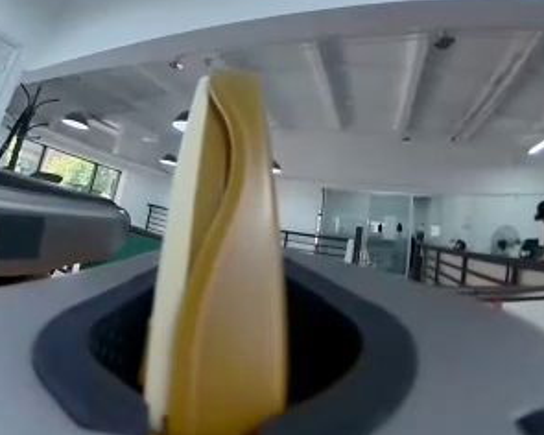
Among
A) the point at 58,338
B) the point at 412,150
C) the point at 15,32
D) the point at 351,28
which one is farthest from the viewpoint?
the point at 412,150

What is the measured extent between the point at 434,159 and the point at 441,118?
39.64 inches

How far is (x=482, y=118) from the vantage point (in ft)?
13.584

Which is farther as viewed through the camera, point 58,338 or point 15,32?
point 15,32

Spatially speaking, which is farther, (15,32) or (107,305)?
(15,32)

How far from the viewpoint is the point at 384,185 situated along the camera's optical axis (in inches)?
221.04

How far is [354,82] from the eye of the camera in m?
3.784

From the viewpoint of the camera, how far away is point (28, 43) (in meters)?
1.970

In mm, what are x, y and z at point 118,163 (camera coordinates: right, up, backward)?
(-3223, 985, -5296)

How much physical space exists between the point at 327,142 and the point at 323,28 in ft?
15.780

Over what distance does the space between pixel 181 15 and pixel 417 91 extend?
3852 mm

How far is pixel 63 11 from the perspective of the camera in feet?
6.421

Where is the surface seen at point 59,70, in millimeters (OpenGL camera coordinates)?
(-2054, 1264, -1933)

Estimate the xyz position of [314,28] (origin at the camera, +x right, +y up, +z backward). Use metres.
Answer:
(0.250, 0.938, -1.196)

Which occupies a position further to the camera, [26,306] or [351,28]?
[351,28]

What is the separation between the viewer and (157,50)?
1.544 meters

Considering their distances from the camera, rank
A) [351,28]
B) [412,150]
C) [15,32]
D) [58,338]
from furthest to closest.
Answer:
1. [412,150]
2. [15,32]
3. [351,28]
4. [58,338]

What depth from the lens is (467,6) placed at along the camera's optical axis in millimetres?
908

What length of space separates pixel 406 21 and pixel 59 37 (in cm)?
307.2

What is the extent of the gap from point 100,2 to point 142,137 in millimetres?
3590

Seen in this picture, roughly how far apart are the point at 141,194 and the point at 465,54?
20.524ft

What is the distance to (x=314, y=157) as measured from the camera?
19.364 feet

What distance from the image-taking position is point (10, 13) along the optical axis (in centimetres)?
165.1
